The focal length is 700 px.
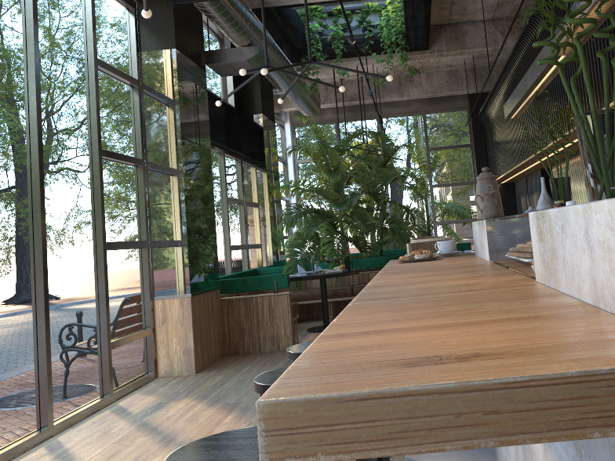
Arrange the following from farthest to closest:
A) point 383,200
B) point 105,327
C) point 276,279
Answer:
point 383,200
point 276,279
point 105,327

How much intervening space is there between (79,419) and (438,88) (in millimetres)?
10389

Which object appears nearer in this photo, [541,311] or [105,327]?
[541,311]

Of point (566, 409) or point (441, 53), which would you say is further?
point (441, 53)

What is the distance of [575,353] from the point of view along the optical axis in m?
0.66

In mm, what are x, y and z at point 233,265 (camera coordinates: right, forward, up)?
(-1064, 10529, -496)

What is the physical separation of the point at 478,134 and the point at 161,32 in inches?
352

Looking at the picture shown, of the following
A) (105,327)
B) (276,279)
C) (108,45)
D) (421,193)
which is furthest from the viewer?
(421,193)

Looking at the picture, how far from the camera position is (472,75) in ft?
45.7

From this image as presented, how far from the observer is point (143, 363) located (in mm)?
7106

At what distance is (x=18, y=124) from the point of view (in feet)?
17.0

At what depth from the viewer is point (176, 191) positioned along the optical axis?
7.23 m

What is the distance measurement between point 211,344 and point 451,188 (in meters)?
8.49

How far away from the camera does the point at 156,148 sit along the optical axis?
7.26 metres

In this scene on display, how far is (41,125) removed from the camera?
5352 millimetres

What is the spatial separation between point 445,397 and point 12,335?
4873 mm

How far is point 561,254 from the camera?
1.18 meters

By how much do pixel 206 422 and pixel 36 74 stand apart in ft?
9.19

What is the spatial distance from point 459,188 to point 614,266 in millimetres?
14319

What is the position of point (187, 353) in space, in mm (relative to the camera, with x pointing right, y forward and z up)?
(-1156, 7199, -1187)

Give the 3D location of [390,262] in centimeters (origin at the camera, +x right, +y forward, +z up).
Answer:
(39, 328, -15)

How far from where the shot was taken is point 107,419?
18.4ft

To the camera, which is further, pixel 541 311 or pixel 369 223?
pixel 369 223
